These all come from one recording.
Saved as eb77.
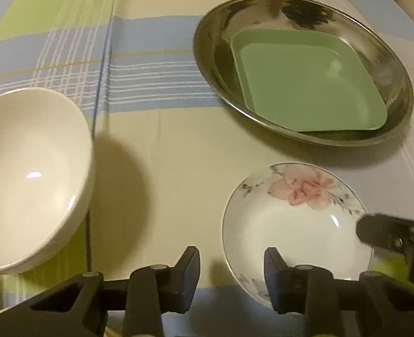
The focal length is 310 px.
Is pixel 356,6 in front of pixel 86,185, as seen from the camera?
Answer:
no
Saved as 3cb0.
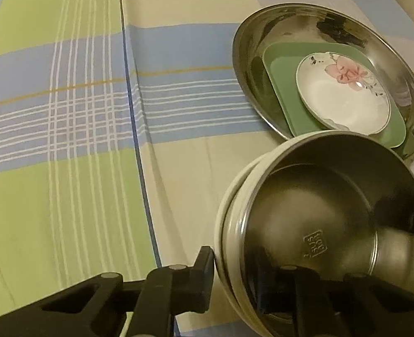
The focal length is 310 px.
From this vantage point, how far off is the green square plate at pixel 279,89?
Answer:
Roughly 286 mm.
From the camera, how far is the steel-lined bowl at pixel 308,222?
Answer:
The camera is 171 mm from the steel-lined bowl at pixel 308,222.
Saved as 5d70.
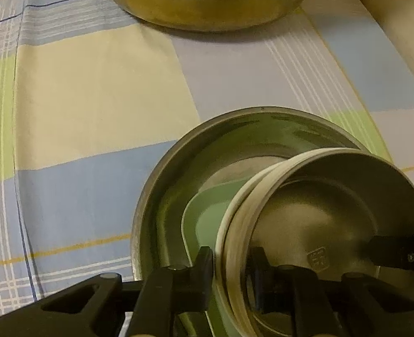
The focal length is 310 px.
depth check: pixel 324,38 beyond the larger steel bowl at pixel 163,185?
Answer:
yes
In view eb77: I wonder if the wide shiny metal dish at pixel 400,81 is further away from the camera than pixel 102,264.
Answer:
yes
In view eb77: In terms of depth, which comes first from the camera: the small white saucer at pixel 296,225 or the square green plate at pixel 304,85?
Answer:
That would be the small white saucer.
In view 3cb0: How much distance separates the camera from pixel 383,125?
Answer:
Estimated at 257 mm.
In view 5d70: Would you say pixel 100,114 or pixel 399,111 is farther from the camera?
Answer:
Pixel 399,111, by depth.
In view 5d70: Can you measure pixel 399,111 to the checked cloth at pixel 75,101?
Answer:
Roughly 344 mm in a straight line.
